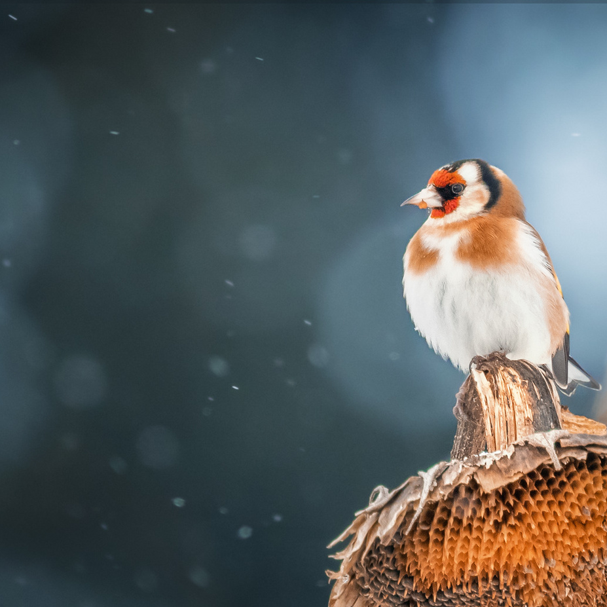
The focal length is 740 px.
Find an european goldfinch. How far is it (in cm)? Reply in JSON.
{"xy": [486, 275], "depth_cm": 27.6}
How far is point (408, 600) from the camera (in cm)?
18.1
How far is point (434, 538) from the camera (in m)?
0.172
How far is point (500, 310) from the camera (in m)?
0.280
